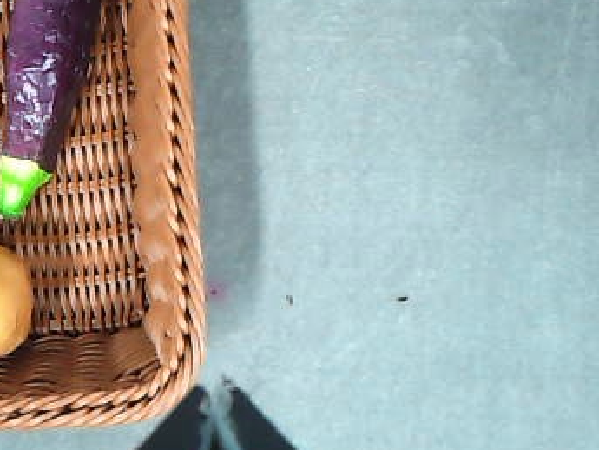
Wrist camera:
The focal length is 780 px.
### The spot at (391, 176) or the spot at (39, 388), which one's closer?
the spot at (39, 388)

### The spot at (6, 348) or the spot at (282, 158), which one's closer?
the spot at (6, 348)

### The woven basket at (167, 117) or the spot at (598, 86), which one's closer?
the woven basket at (167, 117)

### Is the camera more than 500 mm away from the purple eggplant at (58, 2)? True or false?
false

